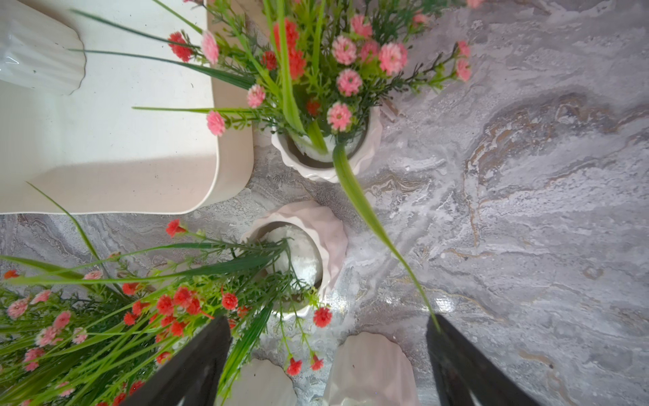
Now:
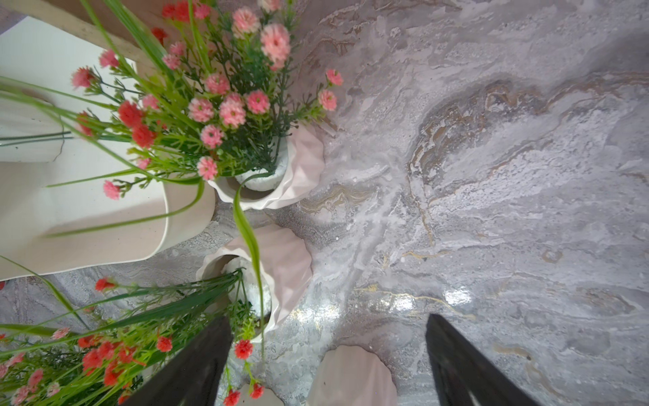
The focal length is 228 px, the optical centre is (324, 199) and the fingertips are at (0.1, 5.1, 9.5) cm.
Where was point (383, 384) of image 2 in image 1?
[408, 375]
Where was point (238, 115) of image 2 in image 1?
[397, 61]
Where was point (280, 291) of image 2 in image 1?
[330, 267]
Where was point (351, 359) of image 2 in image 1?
[376, 346]
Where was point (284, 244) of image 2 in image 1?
[329, 221]
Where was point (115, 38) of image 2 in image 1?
out of view
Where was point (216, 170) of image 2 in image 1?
[349, 120]
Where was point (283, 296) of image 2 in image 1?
[331, 273]
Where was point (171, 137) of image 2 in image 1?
[305, 75]
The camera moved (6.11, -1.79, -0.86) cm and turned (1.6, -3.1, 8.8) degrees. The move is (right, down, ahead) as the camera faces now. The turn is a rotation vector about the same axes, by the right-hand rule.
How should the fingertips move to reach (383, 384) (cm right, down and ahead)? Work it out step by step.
In image 1: (408, 375)
Lens distortion: small
With the camera's turn undone = (408, 375) rotated by (-1.6, 3.1, -8.8) degrees = (452, 373)
Shift in x = 452 - 383 = 69 px
Pixels from centre = 452 - 324 = 128 px
Depth = (focal length * move right - pixels from centre * move ahead) / shift = (228 * 6.11 - 128 * (-0.86)) / 69 = (1393.08 - (-110.08)) / 69 = 1503.16 / 69 = 21.8 cm
Right of the camera ~ 5.6 cm
Down from the camera ~ 16.6 cm
From the fingertips = (right, down, depth) - fingertips = (5.6, 16.6, 21.8) - (0.1, 5.1, 9.5) = (5.5, 11.5, 12.3) cm
Between the fingers? no
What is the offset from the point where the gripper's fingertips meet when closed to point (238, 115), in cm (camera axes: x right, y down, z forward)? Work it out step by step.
In image 1: (397, 61)
Lens distortion: small
With the camera's turn undone = (397, 61) rotated by (-1.6, 3.1, -8.8) degrees = (388, 57)
Shift in x = 388 - 238 = 150 px
Pixels from centre = 388 - 324 = 64 px
Depth = (focal length * move right - pixels from centre * move ahead) / shift = (228 * 6.11 - 64 * (-0.86)) / 150 = (1393.08 - (-55.04)) / 150 = 1448.12 / 150 = 9.7 cm
Right of the camera ~ -3.6 cm
Down from the camera ~ -3.3 cm
From the fingertips = (right, down, depth) - fingertips = (-3.6, -3.3, 9.7) - (0.1, 5.1, 9.5) = (-3.7, -8.4, 0.2) cm
Between the fingers? no
